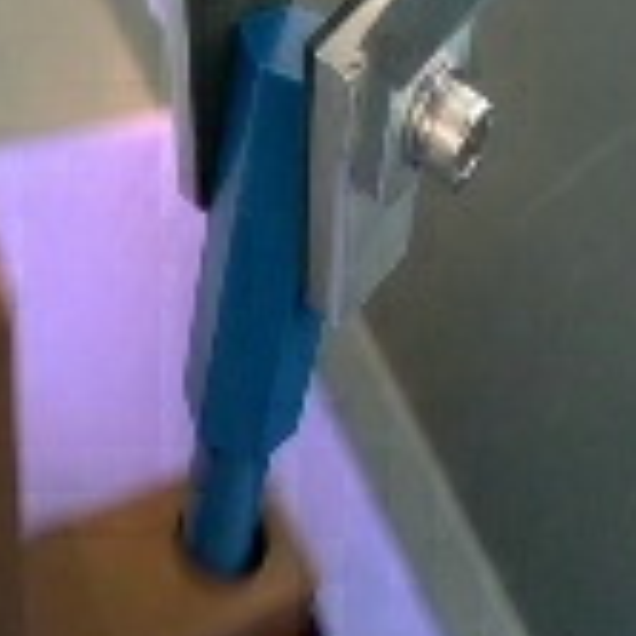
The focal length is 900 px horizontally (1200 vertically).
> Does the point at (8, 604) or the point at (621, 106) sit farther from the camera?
The point at (621, 106)
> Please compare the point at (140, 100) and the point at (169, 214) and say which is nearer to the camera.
The point at (169, 214)
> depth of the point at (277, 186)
139 mm
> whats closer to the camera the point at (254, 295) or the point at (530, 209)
The point at (254, 295)
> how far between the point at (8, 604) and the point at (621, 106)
190 mm
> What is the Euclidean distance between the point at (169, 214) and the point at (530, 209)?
105 mm
